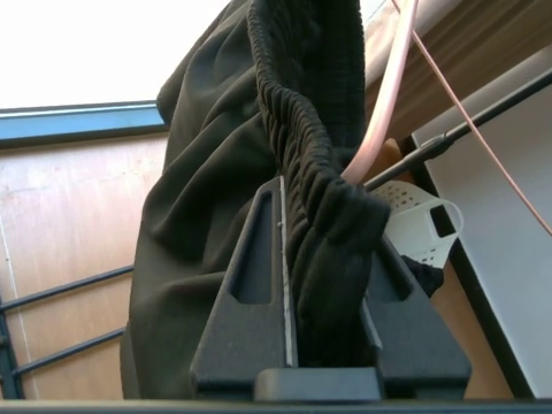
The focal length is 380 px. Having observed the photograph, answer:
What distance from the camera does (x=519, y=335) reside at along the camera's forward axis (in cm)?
154.5

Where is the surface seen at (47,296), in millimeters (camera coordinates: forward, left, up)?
(1045, 640, -250)

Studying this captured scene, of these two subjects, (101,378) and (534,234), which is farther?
(534,234)

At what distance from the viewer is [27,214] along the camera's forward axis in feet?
3.619

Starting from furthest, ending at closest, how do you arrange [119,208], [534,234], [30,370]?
[534,234]
[119,208]
[30,370]

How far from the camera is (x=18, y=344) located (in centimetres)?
98.8

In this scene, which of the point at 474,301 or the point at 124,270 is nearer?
the point at 124,270

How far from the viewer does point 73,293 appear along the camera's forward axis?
1.082m

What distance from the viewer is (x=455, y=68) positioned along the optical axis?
3.508 ft

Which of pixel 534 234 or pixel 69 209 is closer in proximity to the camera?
pixel 69 209

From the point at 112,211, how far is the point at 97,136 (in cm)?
26.1

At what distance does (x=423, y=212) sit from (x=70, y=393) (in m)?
1.252

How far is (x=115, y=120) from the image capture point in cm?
127.3

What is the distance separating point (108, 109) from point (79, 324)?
0.703m

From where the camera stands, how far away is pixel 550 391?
1.464 m

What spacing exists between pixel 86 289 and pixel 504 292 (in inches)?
63.51

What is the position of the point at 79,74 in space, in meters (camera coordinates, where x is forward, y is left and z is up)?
(1.207, 0.634, 0.430)

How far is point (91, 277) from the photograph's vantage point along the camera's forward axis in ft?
3.616

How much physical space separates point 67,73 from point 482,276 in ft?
5.947

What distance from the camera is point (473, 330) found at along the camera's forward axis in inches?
64.32

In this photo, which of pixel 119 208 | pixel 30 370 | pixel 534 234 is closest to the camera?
pixel 30 370

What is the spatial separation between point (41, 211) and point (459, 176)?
1.651 metres

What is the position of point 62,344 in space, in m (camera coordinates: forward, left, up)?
(1.022, 0.585, -0.377)
